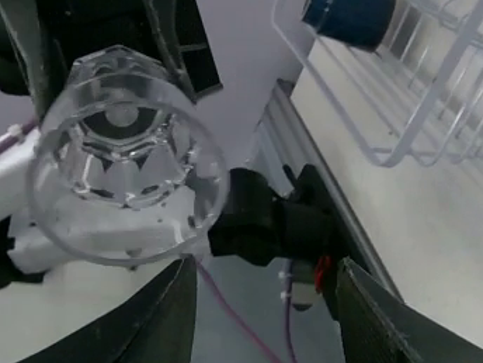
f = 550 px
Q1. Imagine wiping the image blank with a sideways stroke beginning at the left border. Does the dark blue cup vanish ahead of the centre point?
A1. no

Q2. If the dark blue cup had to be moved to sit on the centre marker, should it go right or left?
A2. left

